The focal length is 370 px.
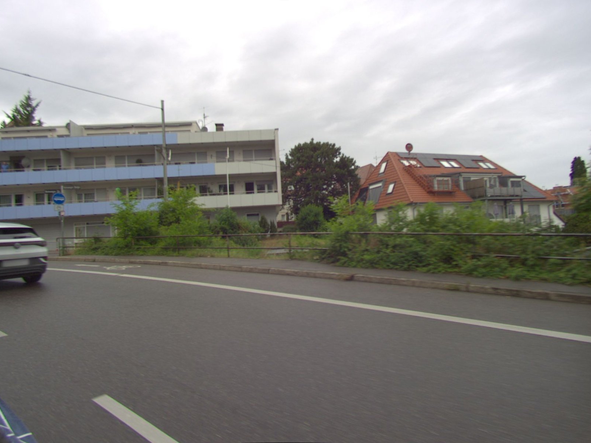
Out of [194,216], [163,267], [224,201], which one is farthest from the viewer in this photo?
[224,201]

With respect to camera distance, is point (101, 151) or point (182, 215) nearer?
point (182, 215)

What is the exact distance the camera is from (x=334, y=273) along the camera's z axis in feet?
29.2

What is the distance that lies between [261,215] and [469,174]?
22.3 m

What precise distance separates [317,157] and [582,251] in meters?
39.4

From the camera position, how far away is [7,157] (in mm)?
31268

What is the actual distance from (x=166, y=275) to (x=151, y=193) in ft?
79.8

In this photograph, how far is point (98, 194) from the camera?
1258 inches

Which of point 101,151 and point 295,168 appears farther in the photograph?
point 295,168

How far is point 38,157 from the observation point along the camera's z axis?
104 ft

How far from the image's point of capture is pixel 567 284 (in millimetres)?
6870

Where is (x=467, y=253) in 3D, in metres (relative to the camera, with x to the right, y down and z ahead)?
(3.91, 0.71, 8.48)

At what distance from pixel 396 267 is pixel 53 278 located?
27.1 ft

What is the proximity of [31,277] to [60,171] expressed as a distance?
28923 millimetres

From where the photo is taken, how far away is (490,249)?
8.55 m

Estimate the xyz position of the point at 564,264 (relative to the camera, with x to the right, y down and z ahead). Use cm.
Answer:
(536, 84, 748)

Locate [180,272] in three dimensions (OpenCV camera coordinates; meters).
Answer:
(-3.51, 1.50, 11.14)

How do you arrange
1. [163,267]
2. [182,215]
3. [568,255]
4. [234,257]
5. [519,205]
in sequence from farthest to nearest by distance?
[519,205]
[182,215]
[234,257]
[163,267]
[568,255]

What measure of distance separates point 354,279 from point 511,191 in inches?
1376

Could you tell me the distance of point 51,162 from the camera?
3180 centimetres

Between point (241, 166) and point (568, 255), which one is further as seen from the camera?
point (241, 166)

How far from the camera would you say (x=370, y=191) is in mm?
41604

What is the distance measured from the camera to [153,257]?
568 inches
